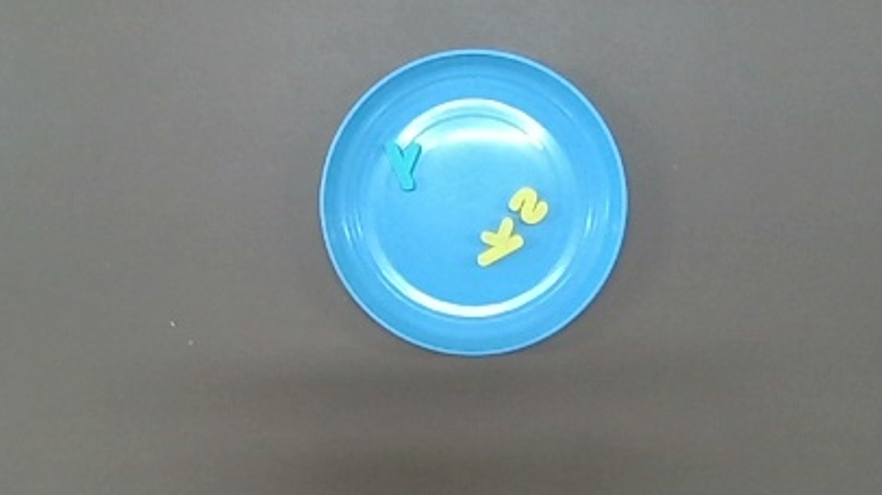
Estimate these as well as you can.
The blue plate has a width of 20.0 cm.
From where the picture was taken, the blue plate is about 56.3 cm away.
